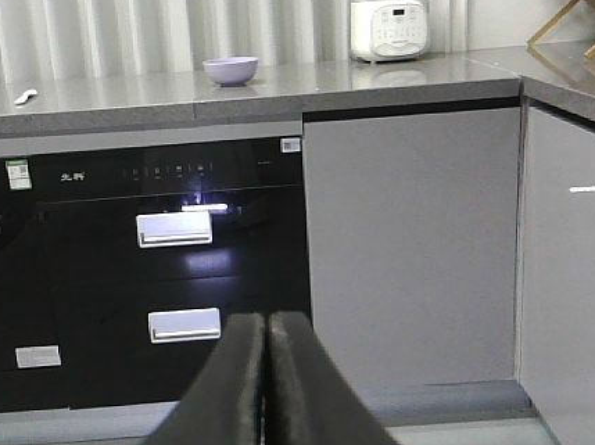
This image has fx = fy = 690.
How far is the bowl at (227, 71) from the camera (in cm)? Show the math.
Real span ≈ 11.2 cm
Edges: (205, 71), (254, 71)
Span in the image = 254 − 205 = 49 px
Depth = focal length × real span / span in the image = 690 × 11.2 / 49 = 157.7 cm
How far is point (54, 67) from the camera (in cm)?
202.3
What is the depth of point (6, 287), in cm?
154.3
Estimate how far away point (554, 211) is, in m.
1.32
